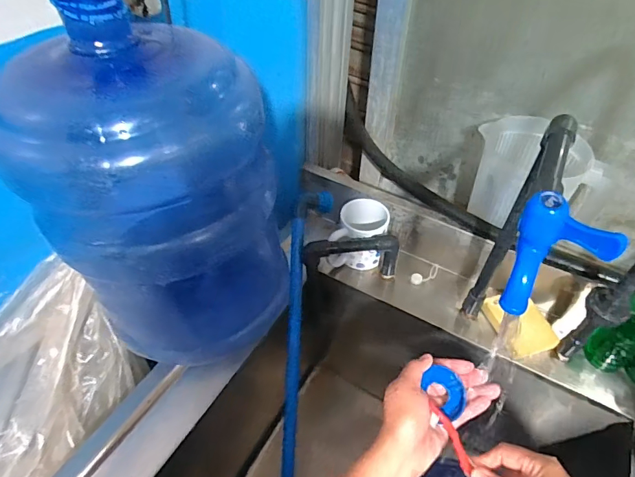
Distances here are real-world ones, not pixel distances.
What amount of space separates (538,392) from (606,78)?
499 mm

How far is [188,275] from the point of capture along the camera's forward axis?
48.9 cm

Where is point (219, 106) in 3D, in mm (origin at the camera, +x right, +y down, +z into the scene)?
(-95, -129, 428)

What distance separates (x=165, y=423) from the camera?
0.577m

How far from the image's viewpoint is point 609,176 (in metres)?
0.539

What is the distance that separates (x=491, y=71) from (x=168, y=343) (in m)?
0.603

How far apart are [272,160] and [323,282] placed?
304mm

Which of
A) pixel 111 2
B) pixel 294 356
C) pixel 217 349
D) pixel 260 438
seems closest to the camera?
pixel 111 2

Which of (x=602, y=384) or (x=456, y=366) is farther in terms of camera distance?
(x=602, y=384)

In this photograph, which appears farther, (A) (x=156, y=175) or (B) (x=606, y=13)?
(B) (x=606, y=13)

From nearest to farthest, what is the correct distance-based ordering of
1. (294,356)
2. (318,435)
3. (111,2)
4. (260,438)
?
(111,2) < (294,356) < (260,438) < (318,435)

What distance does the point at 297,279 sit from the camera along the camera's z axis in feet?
2.259

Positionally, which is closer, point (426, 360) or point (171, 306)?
point (426, 360)

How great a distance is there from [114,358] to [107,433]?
129 millimetres

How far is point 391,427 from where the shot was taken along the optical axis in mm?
399

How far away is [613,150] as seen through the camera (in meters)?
0.604

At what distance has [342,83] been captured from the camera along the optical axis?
80.0cm

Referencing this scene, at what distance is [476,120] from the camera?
677 mm

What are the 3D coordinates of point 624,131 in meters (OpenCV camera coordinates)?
(0.446, -0.155, 0.579)

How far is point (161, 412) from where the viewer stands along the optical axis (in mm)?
587

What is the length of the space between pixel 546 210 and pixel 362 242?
39.6cm

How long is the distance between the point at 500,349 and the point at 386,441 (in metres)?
0.320

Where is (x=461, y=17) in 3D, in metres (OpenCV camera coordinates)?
(0.213, -0.326, 0.614)
